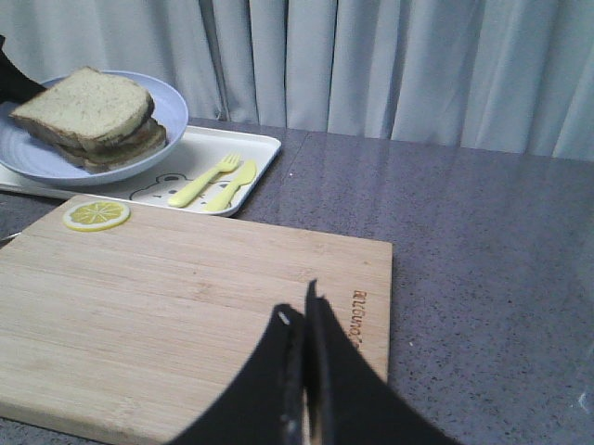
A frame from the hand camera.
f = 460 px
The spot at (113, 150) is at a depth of 504 mm.
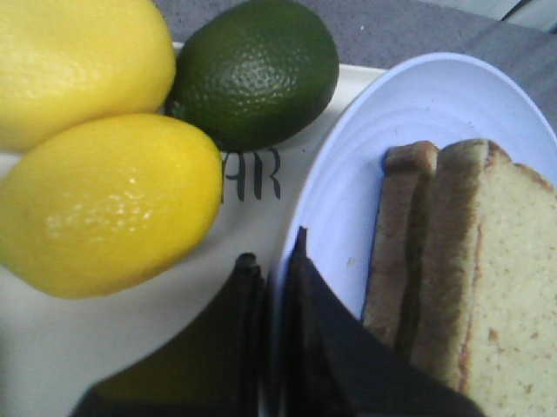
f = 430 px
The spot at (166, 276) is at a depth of 182 mm.
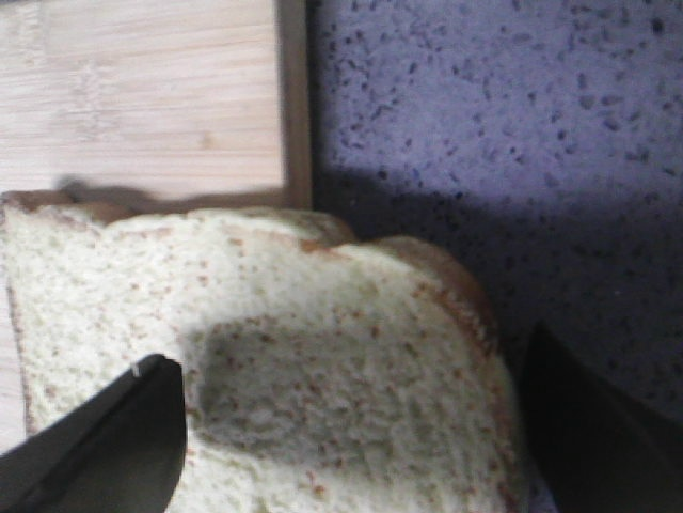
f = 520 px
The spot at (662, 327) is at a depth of 122 mm.
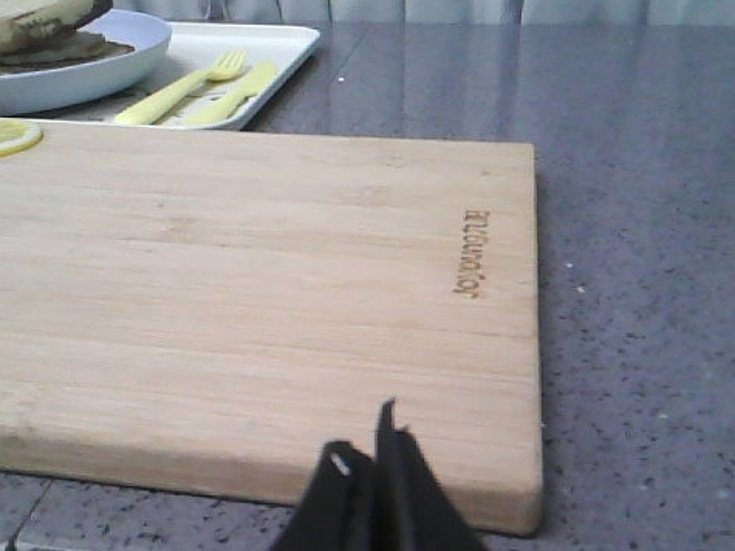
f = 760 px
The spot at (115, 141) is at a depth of 400 mm.
